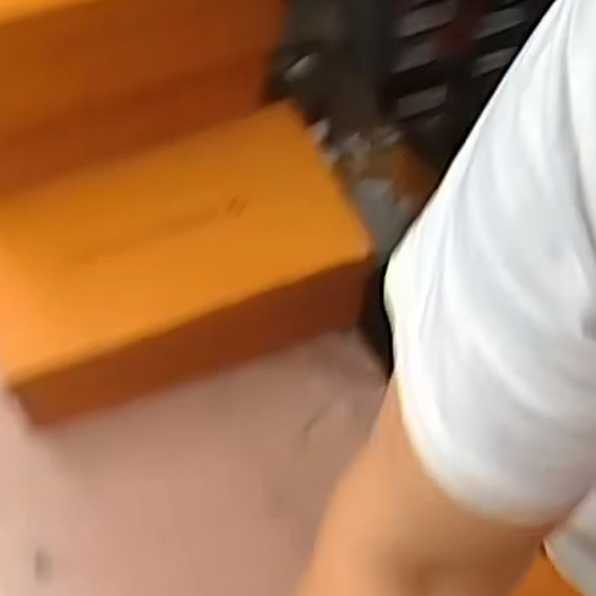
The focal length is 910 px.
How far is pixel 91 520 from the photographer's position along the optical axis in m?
0.661

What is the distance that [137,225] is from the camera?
69.3 cm

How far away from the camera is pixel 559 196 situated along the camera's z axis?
0.763ft

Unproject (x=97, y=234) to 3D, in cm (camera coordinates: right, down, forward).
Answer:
(-15.2, -4.8, 68.6)

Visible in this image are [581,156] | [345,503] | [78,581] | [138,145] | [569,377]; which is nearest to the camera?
[581,156]

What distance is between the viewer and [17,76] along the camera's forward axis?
0.616 m

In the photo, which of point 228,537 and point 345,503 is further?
point 228,537

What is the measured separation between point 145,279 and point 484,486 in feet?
1.358

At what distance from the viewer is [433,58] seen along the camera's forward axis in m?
1.548

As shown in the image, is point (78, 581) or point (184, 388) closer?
point (78, 581)

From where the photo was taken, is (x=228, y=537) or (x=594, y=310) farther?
(x=228, y=537)

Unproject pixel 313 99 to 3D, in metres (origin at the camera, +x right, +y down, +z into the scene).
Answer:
(0.026, -0.322, 1.487)

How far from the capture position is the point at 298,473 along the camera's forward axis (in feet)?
2.280

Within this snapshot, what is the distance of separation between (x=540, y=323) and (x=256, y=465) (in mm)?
470

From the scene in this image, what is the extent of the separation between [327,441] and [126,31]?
33.4cm

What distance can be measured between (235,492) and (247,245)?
0.619ft

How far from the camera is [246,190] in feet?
2.349

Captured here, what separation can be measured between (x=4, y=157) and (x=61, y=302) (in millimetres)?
116

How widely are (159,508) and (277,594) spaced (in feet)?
0.354

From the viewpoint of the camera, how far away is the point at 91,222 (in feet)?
2.265

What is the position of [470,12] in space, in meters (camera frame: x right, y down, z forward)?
(0.282, -0.467, 1.507)

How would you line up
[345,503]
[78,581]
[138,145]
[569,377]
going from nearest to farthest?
[569,377]
[345,503]
[78,581]
[138,145]

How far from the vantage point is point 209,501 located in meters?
0.684
